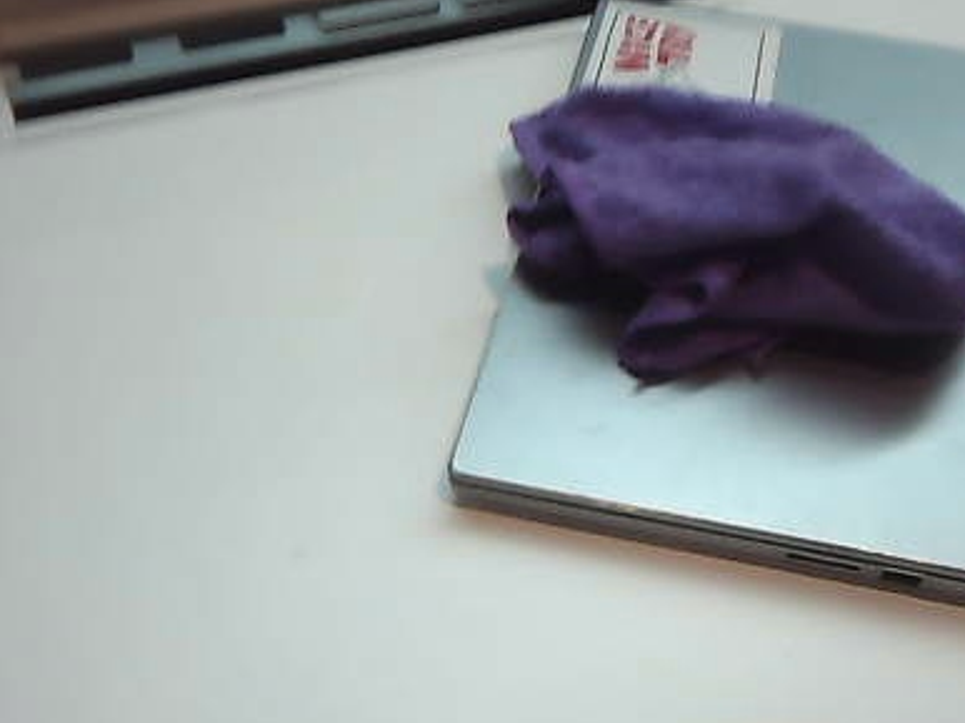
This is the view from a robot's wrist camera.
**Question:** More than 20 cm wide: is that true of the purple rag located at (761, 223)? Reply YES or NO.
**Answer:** NO

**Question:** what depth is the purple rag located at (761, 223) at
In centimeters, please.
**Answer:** ~40.4 cm

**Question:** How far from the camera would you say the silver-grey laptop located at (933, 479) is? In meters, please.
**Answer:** ~0.404 m

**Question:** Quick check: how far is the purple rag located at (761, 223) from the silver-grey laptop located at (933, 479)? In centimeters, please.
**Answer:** ~11.0 cm

